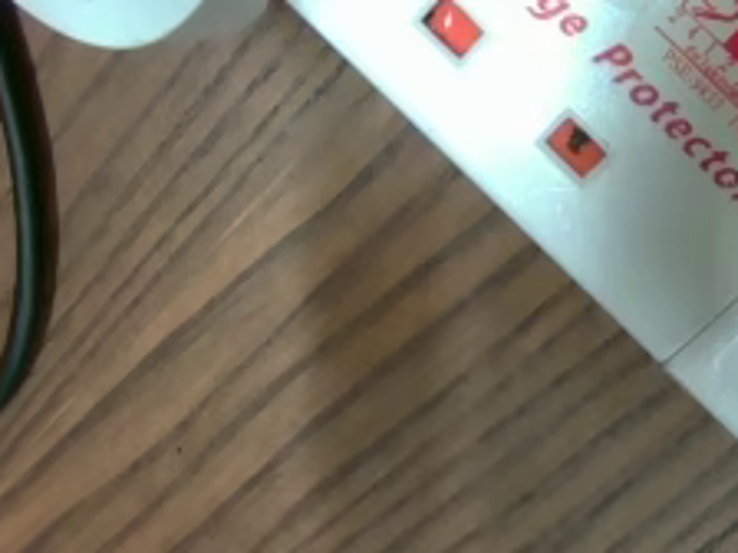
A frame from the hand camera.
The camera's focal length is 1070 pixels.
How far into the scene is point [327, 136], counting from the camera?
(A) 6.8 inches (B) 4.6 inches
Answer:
A
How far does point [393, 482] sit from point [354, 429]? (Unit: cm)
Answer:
1.2 centimetres.
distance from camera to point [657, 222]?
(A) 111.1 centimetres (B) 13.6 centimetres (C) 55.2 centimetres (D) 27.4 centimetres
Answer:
B
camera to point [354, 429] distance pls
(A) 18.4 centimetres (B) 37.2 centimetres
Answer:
A
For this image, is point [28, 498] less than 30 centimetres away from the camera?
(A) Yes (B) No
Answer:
A
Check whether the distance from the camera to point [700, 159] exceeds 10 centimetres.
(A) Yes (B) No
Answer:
A
